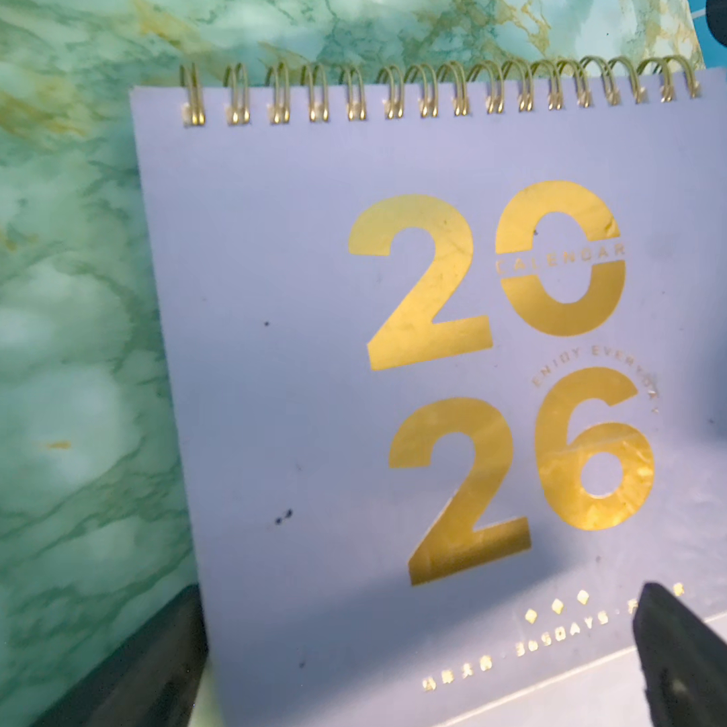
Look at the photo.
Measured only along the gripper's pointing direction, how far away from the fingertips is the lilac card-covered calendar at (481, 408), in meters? ~0.029 meters.
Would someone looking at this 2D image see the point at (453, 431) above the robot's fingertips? Yes.
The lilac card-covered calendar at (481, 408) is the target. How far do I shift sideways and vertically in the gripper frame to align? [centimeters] Right: 1.6 centimeters; up: 2.8 centimeters.
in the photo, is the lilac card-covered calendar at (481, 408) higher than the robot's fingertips Yes.
